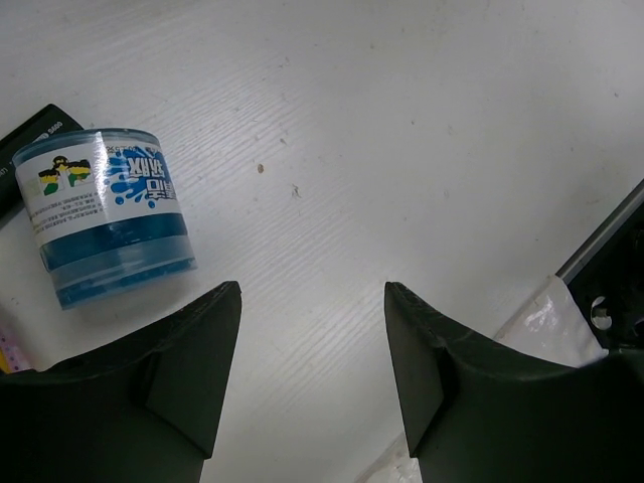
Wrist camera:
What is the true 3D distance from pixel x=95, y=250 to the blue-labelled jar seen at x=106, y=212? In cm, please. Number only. 1.6
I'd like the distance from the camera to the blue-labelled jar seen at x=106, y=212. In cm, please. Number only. 16.3
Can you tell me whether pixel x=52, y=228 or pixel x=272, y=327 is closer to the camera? pixel x=52, y=228
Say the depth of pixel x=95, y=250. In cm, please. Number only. 16.1
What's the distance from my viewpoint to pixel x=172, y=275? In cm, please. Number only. 17.7
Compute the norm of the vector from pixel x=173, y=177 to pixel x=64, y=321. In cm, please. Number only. 9.8
